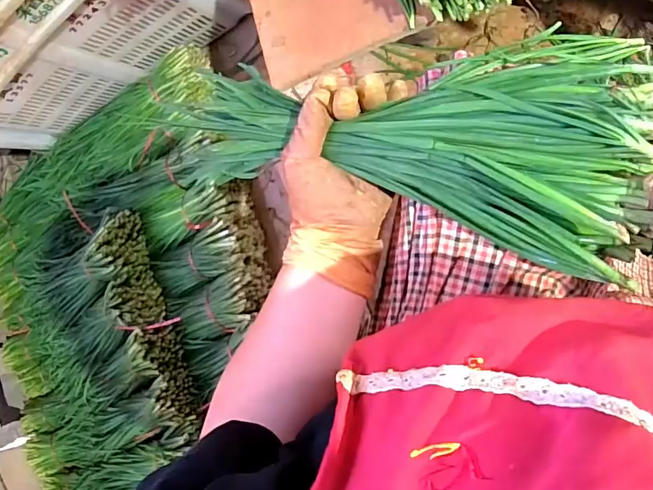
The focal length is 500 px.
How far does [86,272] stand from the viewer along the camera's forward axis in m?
0.844

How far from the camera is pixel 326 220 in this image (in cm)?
33.7

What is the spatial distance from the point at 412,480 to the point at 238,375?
0.202m

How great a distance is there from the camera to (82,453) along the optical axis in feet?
2.962

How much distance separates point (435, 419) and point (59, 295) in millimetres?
941

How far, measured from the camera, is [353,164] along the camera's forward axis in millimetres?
334

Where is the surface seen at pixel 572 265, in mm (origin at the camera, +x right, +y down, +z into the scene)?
(149, 9, 276)

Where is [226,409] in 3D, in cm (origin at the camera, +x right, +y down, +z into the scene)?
(-6.8, 10.8, 31.4)

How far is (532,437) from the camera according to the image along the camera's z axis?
141 mm

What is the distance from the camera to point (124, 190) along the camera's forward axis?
88.1 centimetres

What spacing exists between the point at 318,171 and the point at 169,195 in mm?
594

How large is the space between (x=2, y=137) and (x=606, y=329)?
1.039m

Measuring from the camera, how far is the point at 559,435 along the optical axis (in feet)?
0.452

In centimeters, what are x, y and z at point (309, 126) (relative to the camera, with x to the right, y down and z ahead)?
(-1.2, -7.9, 32.5)

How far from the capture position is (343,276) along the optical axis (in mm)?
337

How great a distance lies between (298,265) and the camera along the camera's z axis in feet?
1.116
